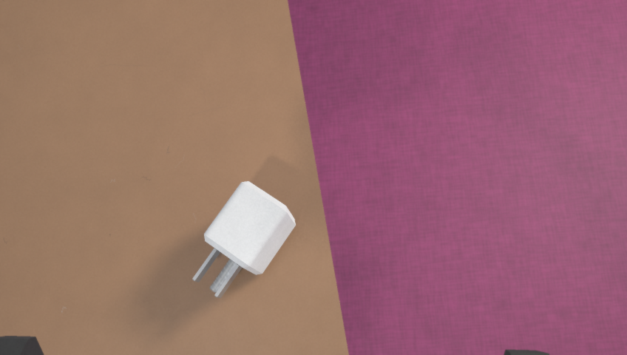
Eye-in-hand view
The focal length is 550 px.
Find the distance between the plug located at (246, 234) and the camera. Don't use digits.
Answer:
nine inches
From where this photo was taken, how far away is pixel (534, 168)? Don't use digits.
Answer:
forty-two inches
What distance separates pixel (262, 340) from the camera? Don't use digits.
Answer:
ten inches
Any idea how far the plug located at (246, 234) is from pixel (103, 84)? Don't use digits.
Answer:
five inches
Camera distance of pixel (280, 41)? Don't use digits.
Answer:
twelve inches
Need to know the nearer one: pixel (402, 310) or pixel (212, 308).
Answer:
pixel (212, 308)
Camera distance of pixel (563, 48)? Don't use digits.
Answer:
forty-four inches
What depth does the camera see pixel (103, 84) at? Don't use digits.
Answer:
twelve inches
